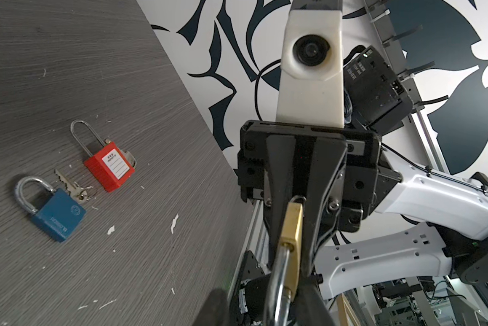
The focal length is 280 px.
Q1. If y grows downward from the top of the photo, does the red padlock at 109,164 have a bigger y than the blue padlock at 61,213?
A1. no

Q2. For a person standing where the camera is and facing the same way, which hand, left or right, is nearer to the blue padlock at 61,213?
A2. left

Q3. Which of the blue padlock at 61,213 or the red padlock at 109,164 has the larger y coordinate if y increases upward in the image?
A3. the red padlock

